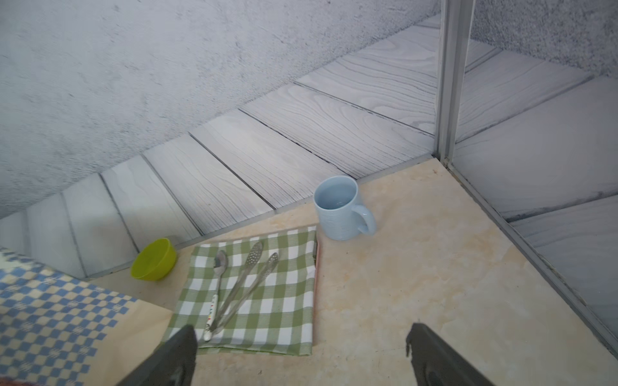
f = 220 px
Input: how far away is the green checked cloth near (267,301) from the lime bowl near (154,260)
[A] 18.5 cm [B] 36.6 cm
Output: [B] 36.6 cm
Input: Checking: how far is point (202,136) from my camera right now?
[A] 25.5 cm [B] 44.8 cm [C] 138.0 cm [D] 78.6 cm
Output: [B] 44.8 cm
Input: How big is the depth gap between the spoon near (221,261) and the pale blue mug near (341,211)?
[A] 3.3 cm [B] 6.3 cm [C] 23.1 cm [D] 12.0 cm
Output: [D] 12.0 cm
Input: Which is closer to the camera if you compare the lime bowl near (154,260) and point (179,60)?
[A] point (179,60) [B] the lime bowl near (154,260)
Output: [A] point (179,60)
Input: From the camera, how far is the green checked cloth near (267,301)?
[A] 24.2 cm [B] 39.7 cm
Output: [B] 39.7 cm
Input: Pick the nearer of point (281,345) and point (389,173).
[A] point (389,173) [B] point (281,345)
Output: [B] point (281,345)
